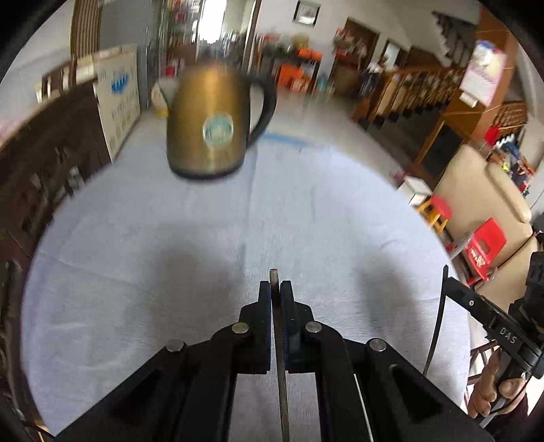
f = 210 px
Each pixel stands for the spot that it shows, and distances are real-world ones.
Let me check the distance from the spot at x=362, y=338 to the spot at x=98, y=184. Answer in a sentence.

It comes to 515 mm.

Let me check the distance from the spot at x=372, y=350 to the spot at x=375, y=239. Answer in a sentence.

It comes to 319 mm.

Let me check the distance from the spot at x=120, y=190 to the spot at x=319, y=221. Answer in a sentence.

It comes to 355 mm.

